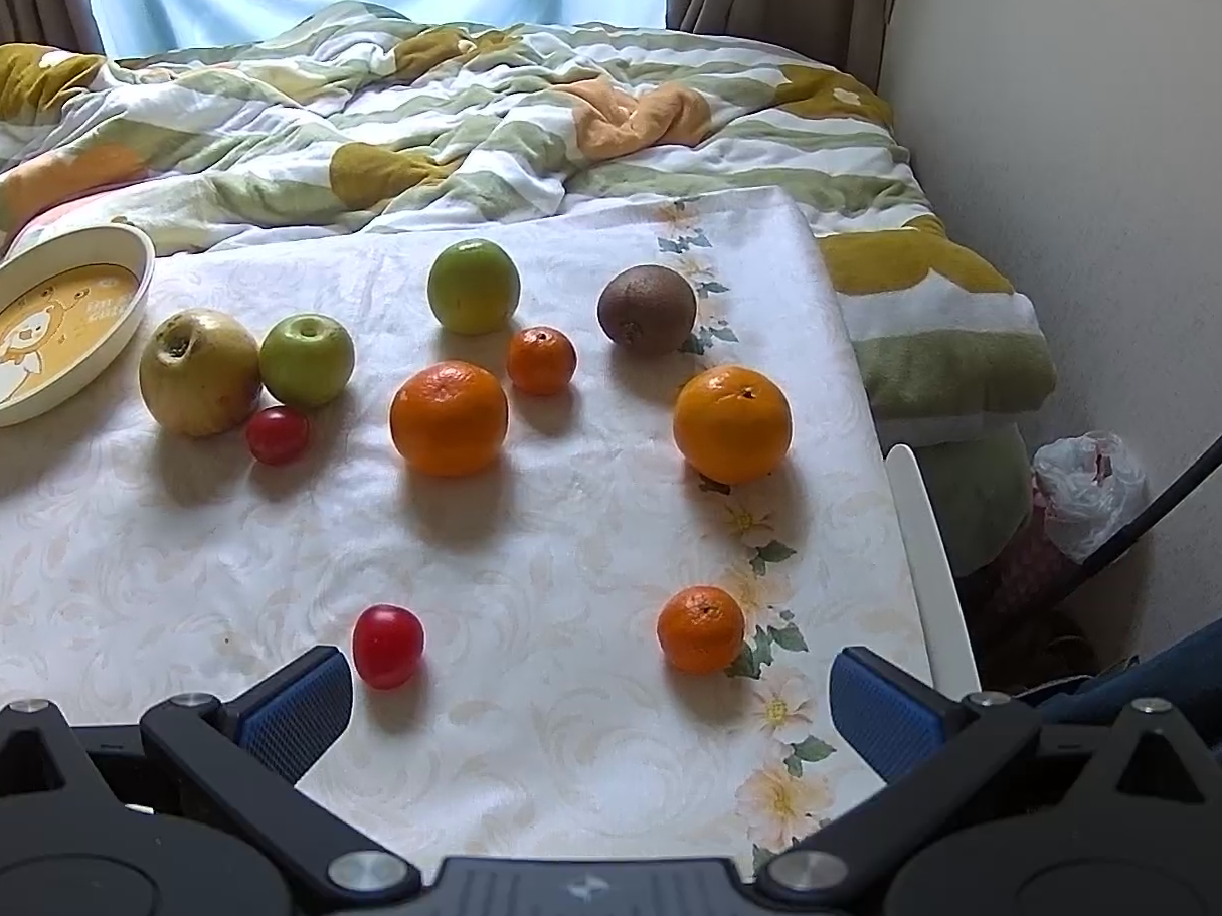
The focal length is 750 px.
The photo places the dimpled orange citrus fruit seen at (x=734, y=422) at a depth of 331 mm.
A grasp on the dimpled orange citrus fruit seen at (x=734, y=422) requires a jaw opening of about 55 mm.
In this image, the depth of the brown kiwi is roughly 385 mm.
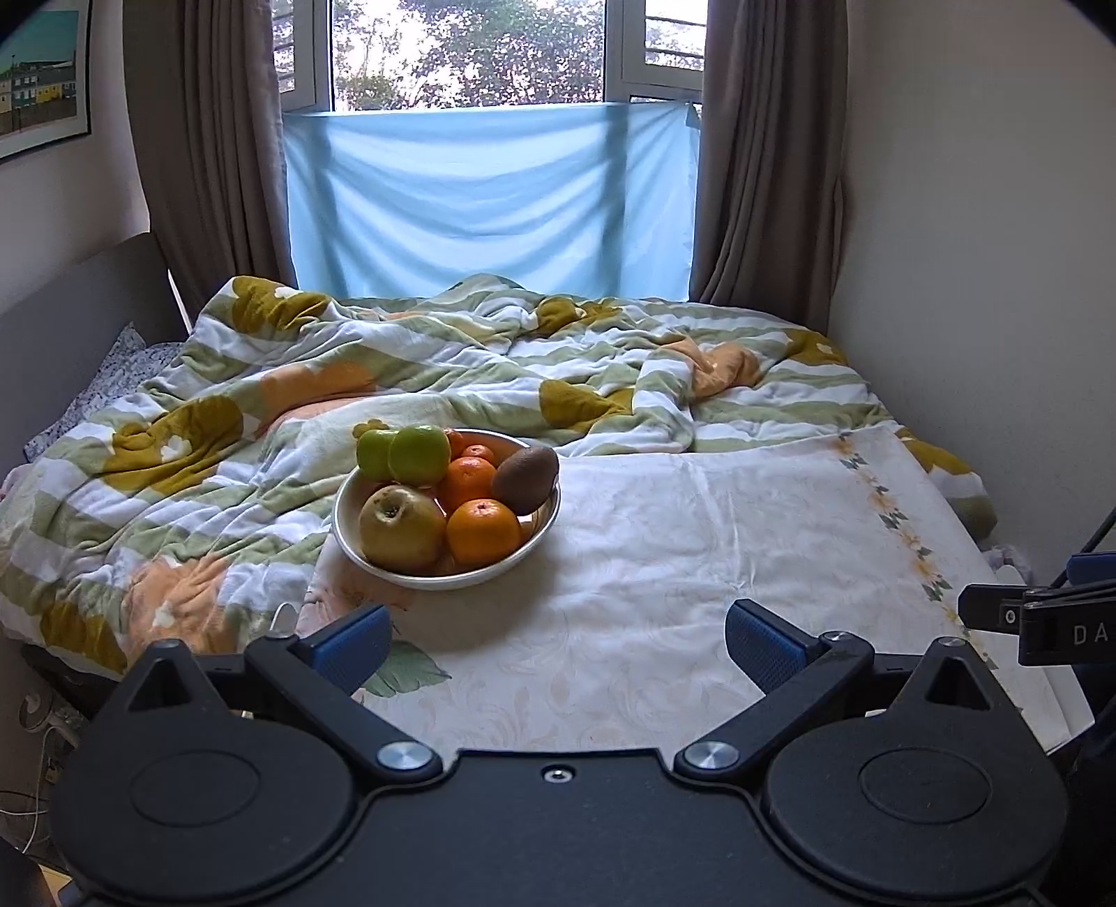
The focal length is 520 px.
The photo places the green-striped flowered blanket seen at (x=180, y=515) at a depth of 690 mm.
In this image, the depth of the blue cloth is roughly 1385 mm.
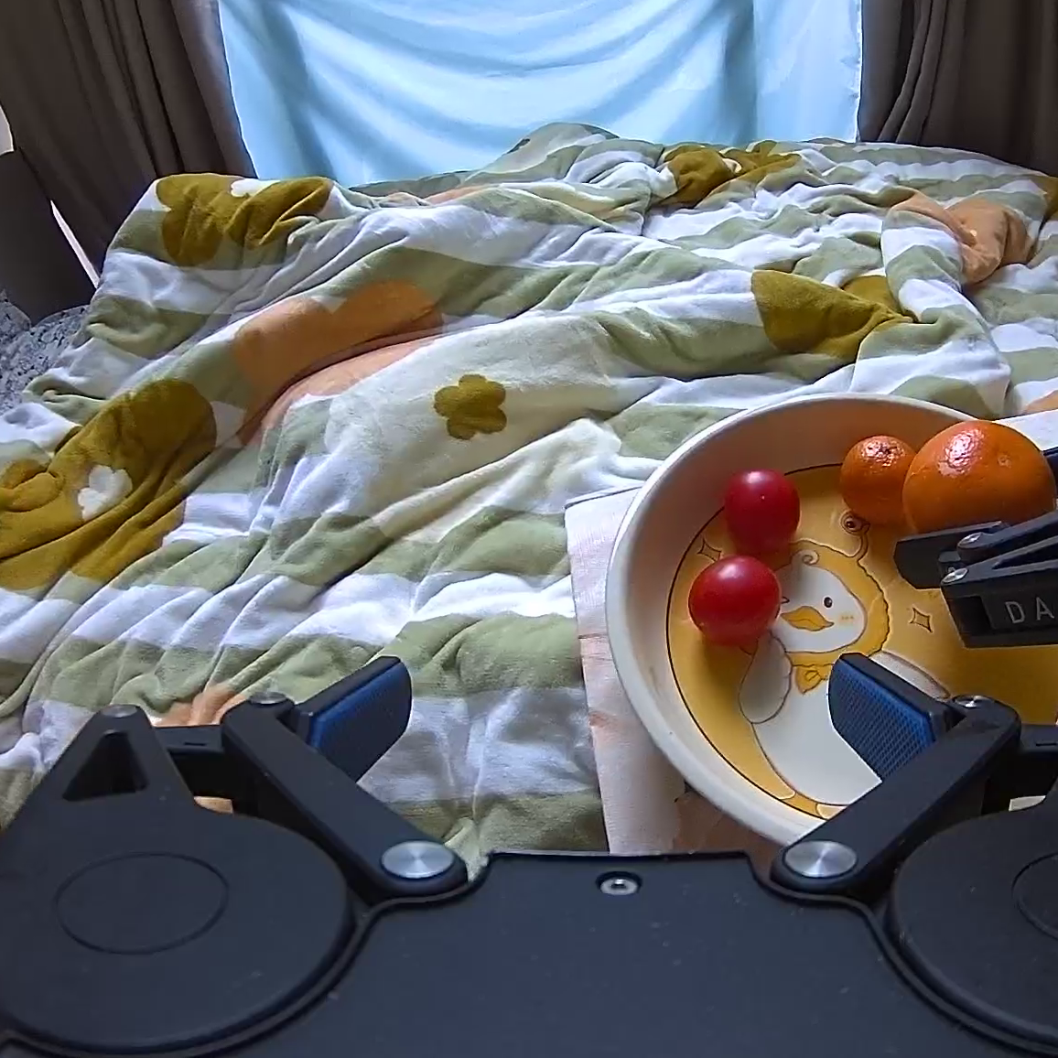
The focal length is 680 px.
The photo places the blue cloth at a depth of 1023 mm.
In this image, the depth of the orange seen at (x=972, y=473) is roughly 199 mm.
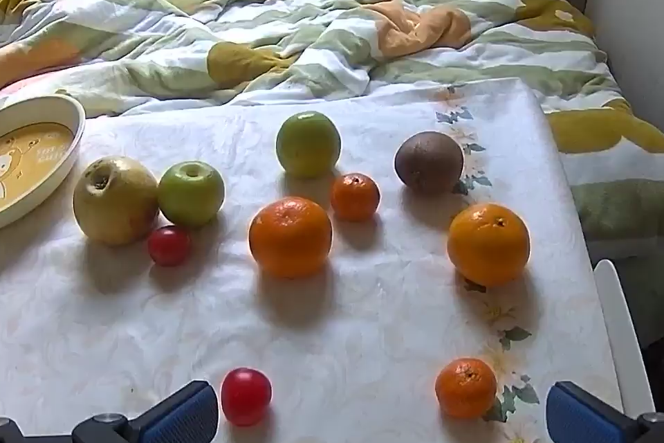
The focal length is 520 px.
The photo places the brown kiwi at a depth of 381 mm.
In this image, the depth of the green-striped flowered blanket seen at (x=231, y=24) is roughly 992 mm.
